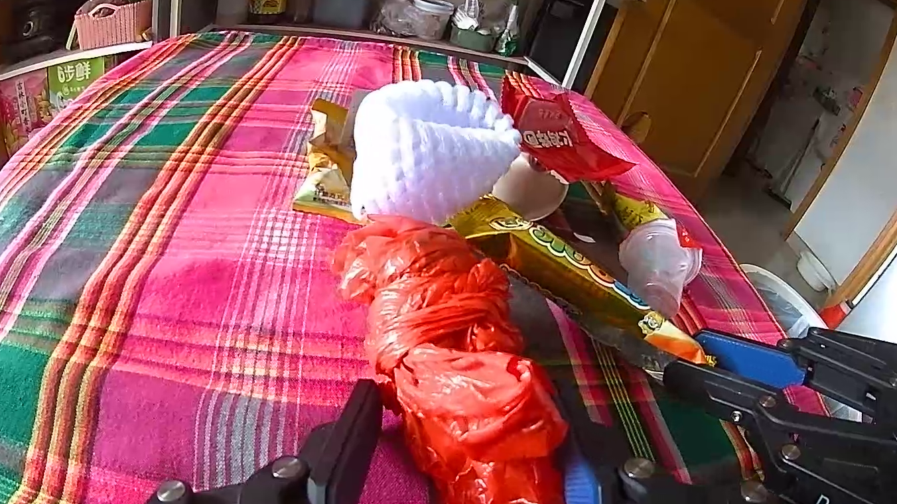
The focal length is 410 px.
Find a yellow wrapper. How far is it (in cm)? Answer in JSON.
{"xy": [519, 244], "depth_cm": 15.3}
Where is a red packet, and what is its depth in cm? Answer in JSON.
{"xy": [552, 133], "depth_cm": 22.4}
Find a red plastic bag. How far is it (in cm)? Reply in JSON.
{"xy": [483, 424], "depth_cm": 8.7}
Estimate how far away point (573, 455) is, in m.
0.08
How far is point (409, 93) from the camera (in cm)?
15.0
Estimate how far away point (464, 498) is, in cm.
9.0
